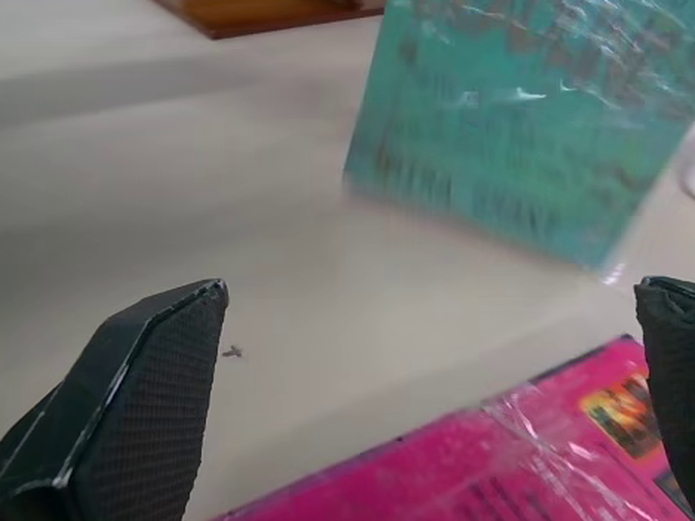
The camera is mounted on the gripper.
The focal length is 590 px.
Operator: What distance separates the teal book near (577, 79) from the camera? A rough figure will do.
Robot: 0.26 m
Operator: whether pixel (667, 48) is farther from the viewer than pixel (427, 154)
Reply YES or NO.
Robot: NO
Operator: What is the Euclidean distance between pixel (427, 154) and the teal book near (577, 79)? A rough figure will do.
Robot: 0.08 m
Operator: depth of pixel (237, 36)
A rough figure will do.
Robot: 0.50 m
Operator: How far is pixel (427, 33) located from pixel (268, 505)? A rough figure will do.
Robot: 0.21 m
